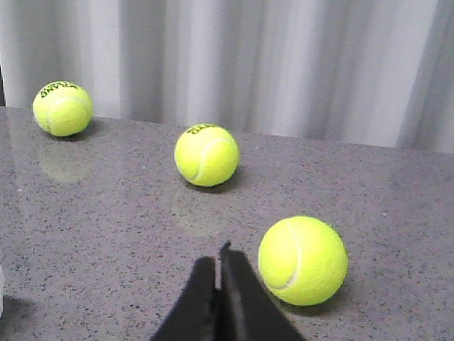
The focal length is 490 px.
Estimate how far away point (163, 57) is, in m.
0.69
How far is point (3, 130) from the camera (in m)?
0.62
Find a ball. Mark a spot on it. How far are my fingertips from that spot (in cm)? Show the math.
Where the fingertips would meet: at (224, 291), depth ≈ 11.7 cm
Ball: at (303, 260), depth ≈ 35.3 cm
Forward = object depth − fingertip depth = 35.3 − 11.7 = 23.6 cm
Right of the fingertips ≈ 6.2 cm
Down from the fingertips ≈ 4.3 cm
Distance = √(forward² + right² + down²) = √(23.6² + 6.2² + 4.3²) = 24.8 cm
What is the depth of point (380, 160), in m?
0.61
